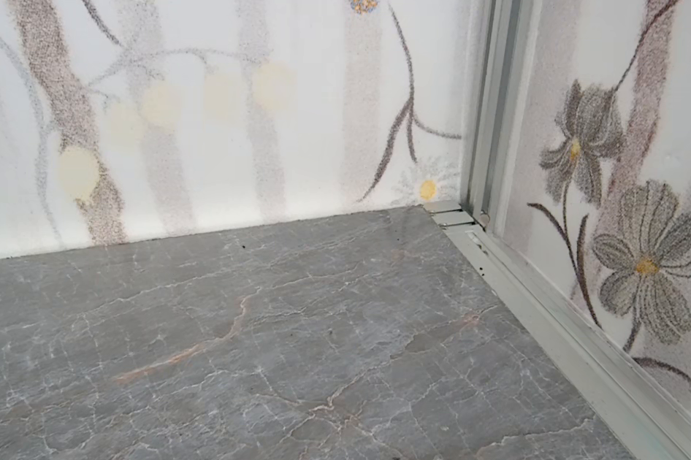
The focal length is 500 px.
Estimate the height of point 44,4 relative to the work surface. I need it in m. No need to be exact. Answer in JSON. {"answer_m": 0.17}
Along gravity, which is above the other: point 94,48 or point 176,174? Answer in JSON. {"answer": "point 94,48"}
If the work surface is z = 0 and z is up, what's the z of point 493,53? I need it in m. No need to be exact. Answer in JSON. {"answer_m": 0.12}
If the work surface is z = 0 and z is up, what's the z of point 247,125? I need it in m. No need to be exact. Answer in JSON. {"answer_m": 0.07}
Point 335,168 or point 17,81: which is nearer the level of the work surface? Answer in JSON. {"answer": "point 335,168"}
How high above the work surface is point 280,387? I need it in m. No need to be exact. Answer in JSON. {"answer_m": 0.00}
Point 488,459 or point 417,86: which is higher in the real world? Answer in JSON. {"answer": "point 417,86"}
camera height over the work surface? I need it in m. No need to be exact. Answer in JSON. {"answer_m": 0.21}
